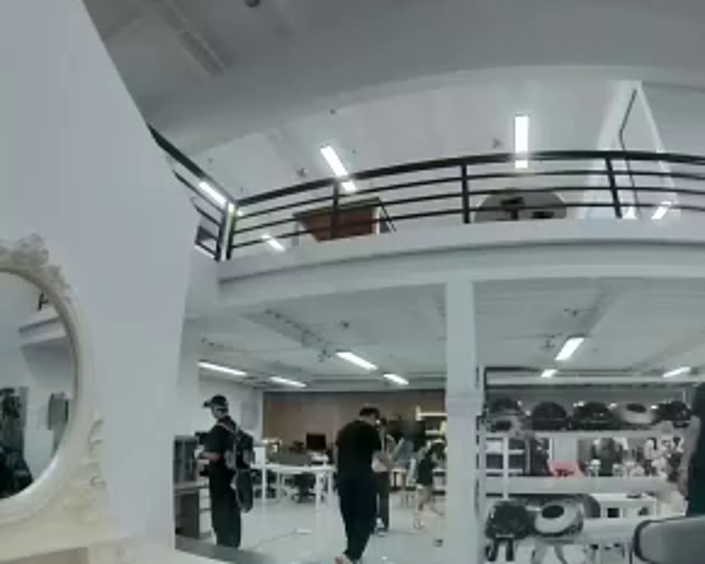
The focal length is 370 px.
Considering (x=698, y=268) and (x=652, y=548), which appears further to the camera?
(x=698, y=268)

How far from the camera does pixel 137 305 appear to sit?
122.7cm

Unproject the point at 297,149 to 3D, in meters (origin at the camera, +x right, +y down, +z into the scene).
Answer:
(-0.958, -2.306, 6.601)

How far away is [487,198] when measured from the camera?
3.44 m

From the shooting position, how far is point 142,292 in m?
1.26

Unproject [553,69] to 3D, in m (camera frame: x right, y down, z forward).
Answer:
(1.962, -2.370, 3.490)

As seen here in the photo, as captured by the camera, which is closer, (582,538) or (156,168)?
(156,168)

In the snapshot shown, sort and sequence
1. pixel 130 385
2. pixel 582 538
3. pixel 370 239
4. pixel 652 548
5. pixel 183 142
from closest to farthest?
pixel 652 548
pixel 130 385
pixel 582 538
pixel 370 239
pixel 183 142

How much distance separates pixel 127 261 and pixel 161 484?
788 millimetres

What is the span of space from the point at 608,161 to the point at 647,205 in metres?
0.55

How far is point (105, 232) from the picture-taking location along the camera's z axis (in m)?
1.14

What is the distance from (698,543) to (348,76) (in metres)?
4.82

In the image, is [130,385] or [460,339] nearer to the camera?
[130,385]

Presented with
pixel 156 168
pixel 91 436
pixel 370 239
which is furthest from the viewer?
pixel 370 239

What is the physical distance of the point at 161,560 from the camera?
2.743ft

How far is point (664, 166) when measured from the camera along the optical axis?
2922 mm

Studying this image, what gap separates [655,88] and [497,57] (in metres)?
1.83

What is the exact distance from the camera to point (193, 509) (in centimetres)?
388.7

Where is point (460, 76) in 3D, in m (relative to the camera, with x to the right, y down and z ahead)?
(1.065, -2.259, 3.827)

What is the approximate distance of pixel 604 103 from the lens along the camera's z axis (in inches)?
179.07

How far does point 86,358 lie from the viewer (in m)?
0.98

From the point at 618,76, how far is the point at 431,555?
569.9 centimetres

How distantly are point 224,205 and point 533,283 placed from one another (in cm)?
327.3
